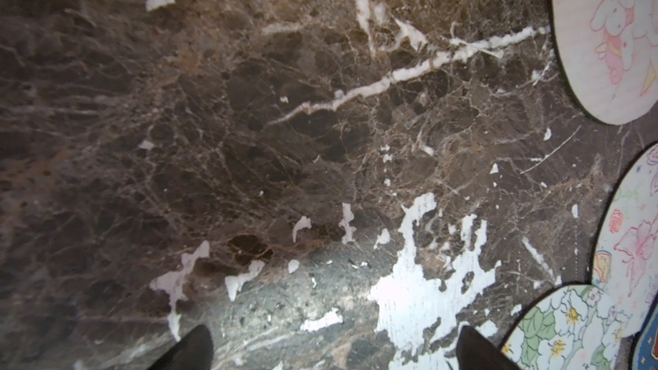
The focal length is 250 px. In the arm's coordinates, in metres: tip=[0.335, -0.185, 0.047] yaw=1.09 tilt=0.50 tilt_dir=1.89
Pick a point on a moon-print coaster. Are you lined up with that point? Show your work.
Moon-print coaster: pixel (621, 14)
Where the gripper would land: (308, 292)
Gap right in the picture: about 0.235 m
Gap up in the picture: about 0.161 m
Picture right, in the arm's axes = (cos(yaw), sin(yaw)) = (cos(1.09), sin(1.09)) = (0.462, 0.887)
Picture up, in the arm's axes = (-sin(yaw), cos(yaw)) = (-0.887, 0.462)
Move = gap right * picture right + gap up * picture up = 0.235 * (0.462, 0.887) + 0.161 * (-0.887, 0.462) = (-0.034, 0.283) m
Goal = tip + move = (0.335, -0.185) + (-0.034, 0.283) = (0.301, 0.098) m
Distance to move = sqrt((-0.034)^2 + 0.283^2) = 0.285 m
Lined up (within 0.02 m)? 0.285 >= 0.02, so no
